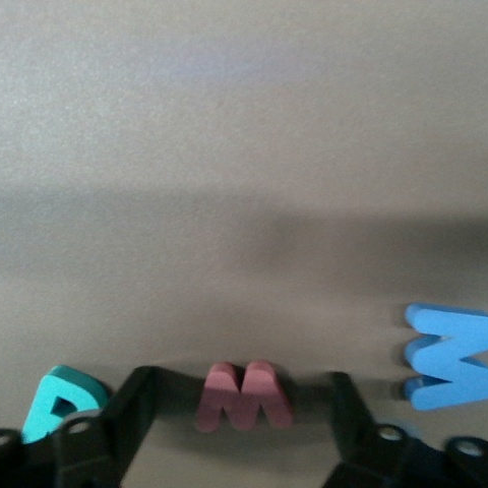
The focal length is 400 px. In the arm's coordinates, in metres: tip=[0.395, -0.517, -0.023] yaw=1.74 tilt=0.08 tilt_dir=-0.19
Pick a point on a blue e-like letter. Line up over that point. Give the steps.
Blue e-like letter: at (454, 378)
Spot straight below the gripper: (242, 397)
Offset right in the picture ≈ 0.077 m
Offset up in the picture ≈ 0.019 m
Picture right, in the arm's axes = (cos(yaw), sin(yaw)) = (cos(1.74), sin(1.74)) = (-0.168, 0.986)
Picture up, in the arm's axes = (-sin(yaw), cos(yaw)) = (-0.986, -0.168)
Move = offset right * picture right + offset up * picture up = 0.077 * (-0.168, 0.986) + 0.019 * (-0.986, -0.168) = (-0.032, 0.073) m
Target = tip + move = (0.395, -0.517) + (-0.032, 0.073) = (0.363, -0.444) m
Distance to move = sqrt((-0.032)^2 + 0.073^2) = 0.080 m
Lined up before the move (within 0.02 m)? 0.080 >= 0.02, so no
